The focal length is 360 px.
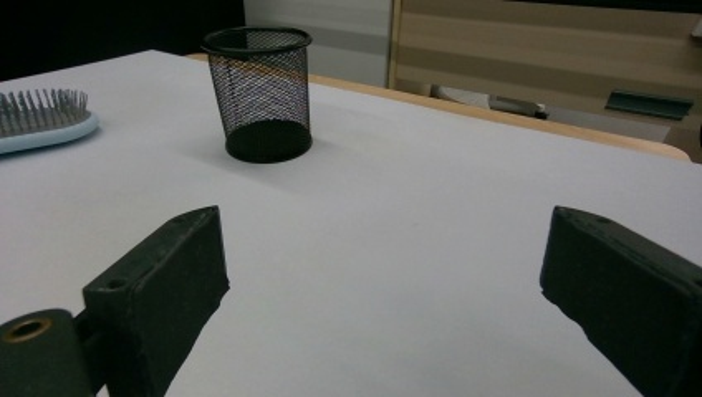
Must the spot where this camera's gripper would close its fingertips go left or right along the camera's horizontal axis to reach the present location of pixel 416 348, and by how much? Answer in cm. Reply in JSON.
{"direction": "right", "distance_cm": 2.3}

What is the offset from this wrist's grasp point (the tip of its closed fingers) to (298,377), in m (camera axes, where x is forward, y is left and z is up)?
(0.048, 0.032, -0.074)

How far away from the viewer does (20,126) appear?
332mm

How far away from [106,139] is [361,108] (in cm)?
27.2

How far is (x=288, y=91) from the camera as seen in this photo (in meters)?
0.29

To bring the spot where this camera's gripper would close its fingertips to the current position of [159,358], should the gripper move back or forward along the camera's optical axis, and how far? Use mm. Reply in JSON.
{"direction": "back", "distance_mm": 47}

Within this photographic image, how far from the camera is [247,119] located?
0.30m

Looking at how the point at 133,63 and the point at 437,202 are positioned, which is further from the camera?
the point at 133,63

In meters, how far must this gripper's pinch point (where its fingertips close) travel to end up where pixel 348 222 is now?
0.14

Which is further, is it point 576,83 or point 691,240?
point 576,83

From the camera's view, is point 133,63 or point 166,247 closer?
point 166,247

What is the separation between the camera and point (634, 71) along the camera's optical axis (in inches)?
44.29

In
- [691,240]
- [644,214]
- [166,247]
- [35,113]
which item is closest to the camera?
[166,247]

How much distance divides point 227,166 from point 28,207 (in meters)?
0.14

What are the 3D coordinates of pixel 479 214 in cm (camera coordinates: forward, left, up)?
(26.3, -9.5, -1.2)

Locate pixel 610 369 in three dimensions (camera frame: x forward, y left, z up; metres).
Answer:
(0.166, -0.121, -0.080)

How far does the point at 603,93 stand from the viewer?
3.938ft

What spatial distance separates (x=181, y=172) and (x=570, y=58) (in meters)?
1.33

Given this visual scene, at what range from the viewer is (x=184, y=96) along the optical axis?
45.5 cm

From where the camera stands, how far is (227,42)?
1.032ft

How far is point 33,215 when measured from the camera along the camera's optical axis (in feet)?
0.82

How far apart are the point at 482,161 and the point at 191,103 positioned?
13.50 inches

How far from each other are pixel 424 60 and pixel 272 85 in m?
1.30

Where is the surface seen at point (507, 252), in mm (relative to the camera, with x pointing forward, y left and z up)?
(229, -101, -35)

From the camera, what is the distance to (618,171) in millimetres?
317

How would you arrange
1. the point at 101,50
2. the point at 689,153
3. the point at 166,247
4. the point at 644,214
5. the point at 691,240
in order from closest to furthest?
the point at 166,247
the point at 691,240
the point at 644,214
the point at 689,153
the point at 101,50

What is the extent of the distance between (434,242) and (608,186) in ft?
0.57
